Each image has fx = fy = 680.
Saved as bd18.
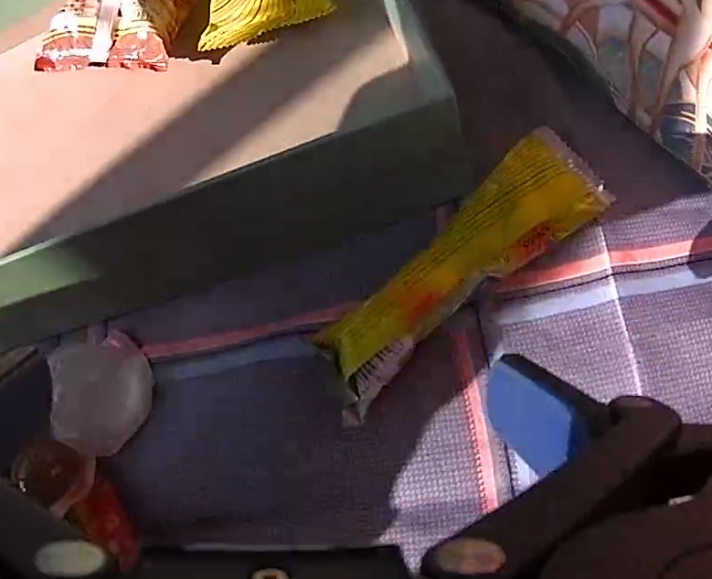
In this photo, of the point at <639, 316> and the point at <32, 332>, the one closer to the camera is the point at <639, 316>.
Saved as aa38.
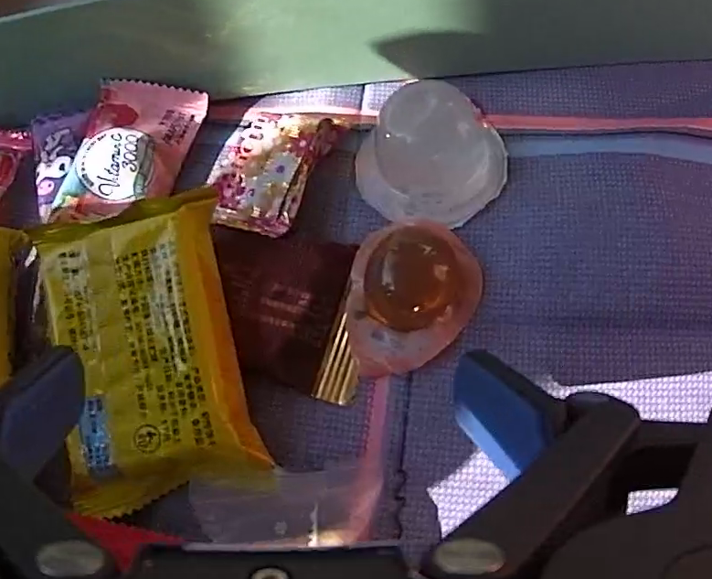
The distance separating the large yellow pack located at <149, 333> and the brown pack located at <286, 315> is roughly 40 mm.
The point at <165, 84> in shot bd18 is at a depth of 328 mm.
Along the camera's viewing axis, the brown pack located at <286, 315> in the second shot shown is 196 mm out.
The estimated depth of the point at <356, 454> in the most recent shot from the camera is 185 mm.
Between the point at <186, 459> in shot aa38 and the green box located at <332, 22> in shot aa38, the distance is 139 mm.
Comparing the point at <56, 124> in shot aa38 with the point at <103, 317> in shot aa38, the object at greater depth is the point at <56, 124> in shot aa38.
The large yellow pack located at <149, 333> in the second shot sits 178 mm from the camera.
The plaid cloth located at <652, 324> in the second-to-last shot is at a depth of 222 mm.
